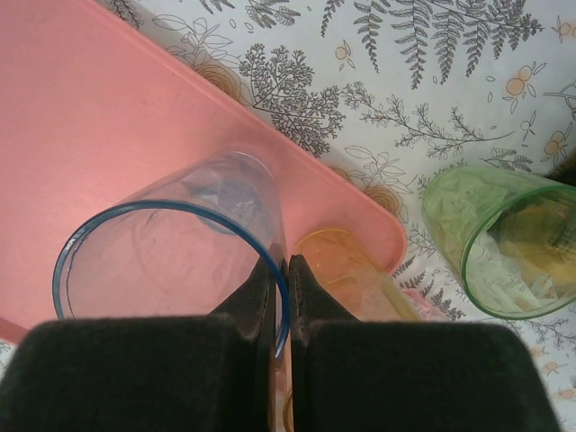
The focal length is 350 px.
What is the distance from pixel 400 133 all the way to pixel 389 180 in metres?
0.035

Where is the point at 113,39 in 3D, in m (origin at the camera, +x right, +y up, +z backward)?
(-0.111, 0.110, -0.220)

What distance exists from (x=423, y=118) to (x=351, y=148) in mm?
55

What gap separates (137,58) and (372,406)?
250 mm

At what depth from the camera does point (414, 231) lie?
0.933ft

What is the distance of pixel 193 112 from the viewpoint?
0.239 m

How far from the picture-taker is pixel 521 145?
26.1cm

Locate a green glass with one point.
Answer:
[495, 243]

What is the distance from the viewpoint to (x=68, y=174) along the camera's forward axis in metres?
0.250

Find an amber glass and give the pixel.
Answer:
(346, 270)

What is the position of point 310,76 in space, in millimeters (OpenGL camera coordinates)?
(14, 92, -237)

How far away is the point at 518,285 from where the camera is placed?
0.756 ft

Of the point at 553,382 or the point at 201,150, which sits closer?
the point at 201,150

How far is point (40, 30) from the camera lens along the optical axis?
21.6 centimetres

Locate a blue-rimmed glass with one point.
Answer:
(171, 261)

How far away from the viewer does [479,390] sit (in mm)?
31

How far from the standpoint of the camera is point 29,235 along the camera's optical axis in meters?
0.267

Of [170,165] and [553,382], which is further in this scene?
[553,382]

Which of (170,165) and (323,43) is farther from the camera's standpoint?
(170,165)

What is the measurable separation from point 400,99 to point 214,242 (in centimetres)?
16.1
